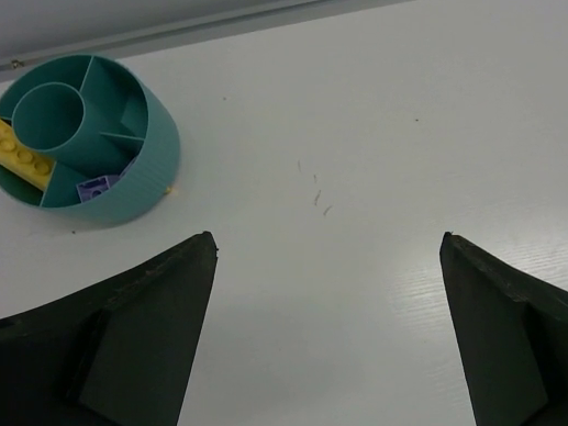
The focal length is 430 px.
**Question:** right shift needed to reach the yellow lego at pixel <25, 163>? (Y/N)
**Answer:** N

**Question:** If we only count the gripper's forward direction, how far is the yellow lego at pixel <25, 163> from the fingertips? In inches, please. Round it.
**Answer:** 7

